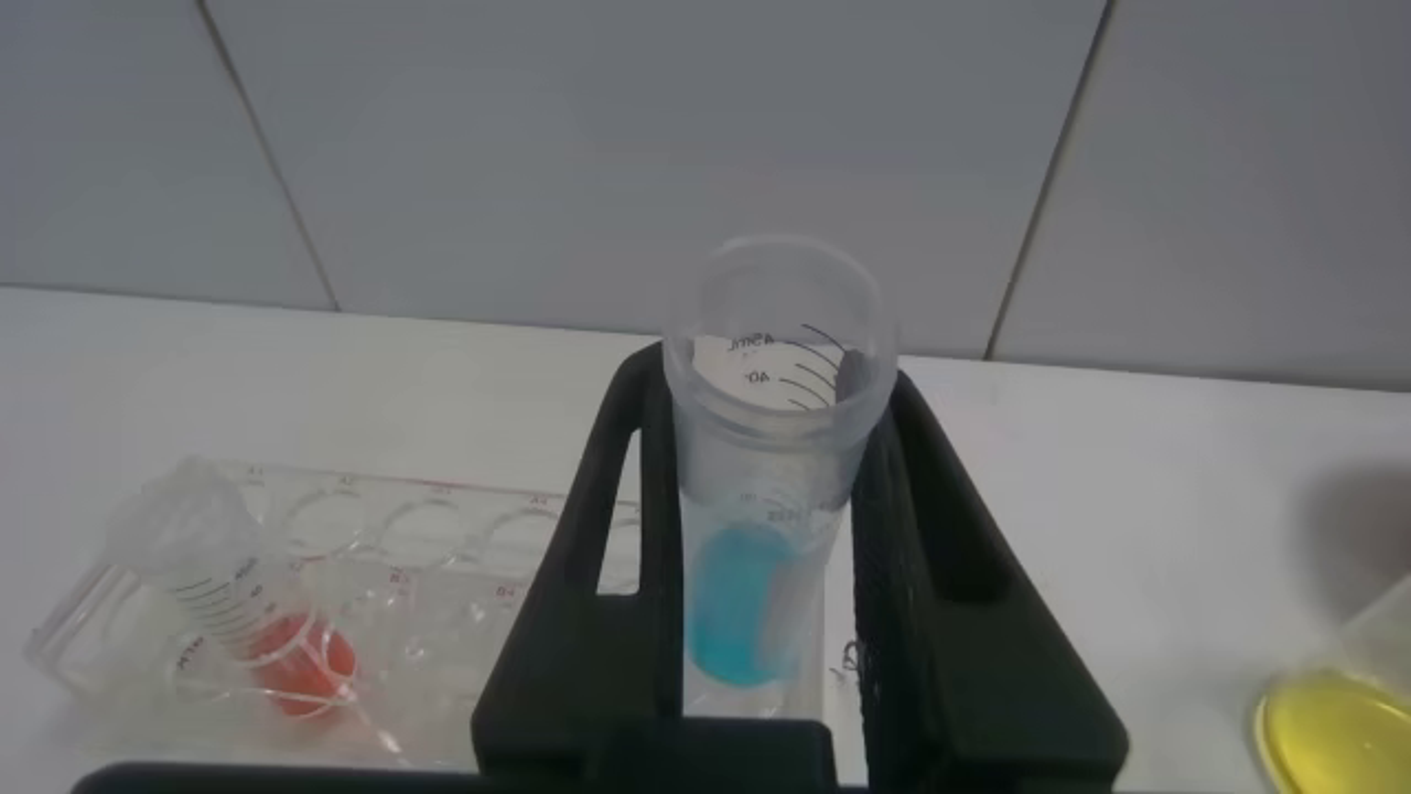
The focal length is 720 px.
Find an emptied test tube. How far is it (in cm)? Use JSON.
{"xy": [184, 532], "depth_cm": 18.6}
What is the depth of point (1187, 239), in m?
0.34
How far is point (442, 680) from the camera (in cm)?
26.0
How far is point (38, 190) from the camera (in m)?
0.42
